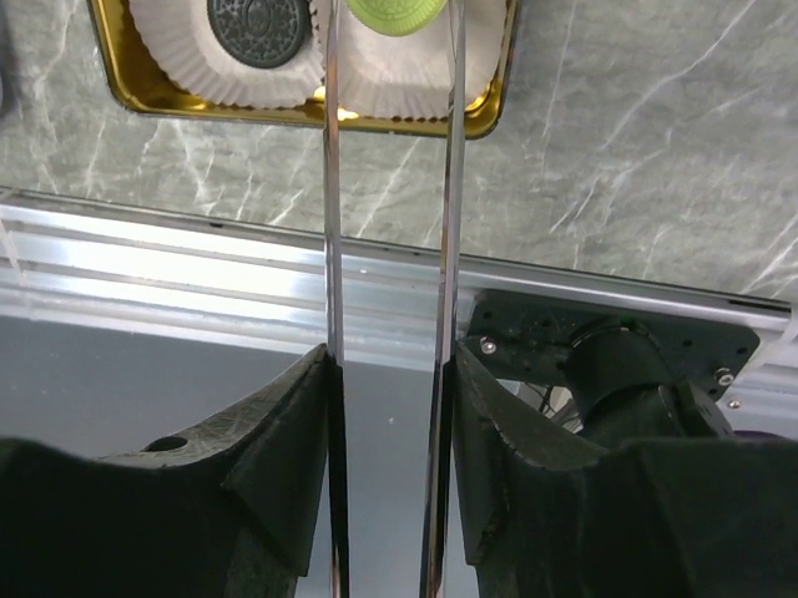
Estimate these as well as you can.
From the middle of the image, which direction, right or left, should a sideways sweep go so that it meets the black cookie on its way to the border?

Left

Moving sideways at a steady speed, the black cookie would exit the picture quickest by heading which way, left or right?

Left

